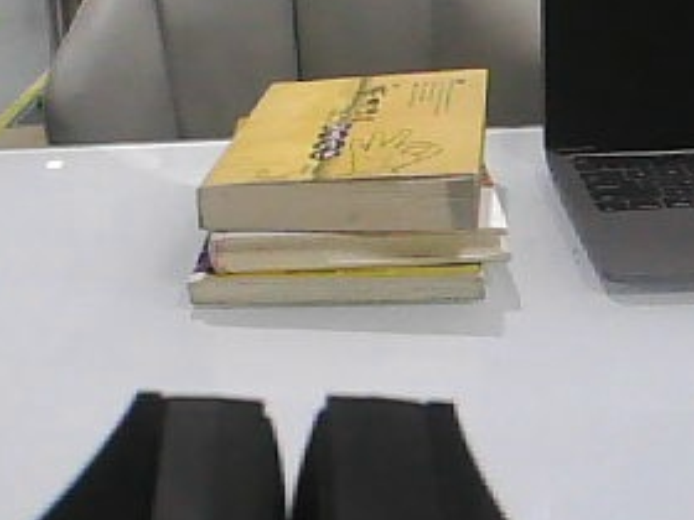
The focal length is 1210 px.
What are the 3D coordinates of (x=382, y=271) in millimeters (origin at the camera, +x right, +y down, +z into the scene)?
(18, 6, 628)

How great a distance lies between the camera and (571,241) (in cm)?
69.7

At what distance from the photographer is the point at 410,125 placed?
693mm

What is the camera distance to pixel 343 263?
0.631 m

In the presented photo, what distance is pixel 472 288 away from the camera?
2.050ft

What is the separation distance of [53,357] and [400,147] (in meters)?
0.214

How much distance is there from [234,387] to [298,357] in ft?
0.128

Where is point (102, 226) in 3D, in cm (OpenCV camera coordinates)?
(-15.3, -2.1, 75.3)

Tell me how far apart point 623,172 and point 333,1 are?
1.539 ft

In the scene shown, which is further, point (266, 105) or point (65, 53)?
point (65, 53)

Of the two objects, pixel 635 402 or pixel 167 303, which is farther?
pixel 167 303

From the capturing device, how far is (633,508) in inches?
17.86

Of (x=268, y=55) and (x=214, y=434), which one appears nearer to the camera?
(x=214, y=434)

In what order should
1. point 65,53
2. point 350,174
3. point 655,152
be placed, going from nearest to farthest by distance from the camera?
point 350,174 → point 655,152 → point 65,53

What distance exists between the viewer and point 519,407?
526mm

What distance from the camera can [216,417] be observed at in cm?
11.1

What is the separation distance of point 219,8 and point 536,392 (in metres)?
0.702

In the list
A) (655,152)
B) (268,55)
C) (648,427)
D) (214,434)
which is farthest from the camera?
(268,55)

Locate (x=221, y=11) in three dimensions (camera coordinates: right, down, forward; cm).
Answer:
(-11.9, -23.6, 114.1)

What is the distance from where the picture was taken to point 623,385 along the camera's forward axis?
0.541 meters

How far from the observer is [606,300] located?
62.2cm

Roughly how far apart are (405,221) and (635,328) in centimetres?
12.3

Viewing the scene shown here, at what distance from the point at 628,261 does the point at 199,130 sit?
1.959ft
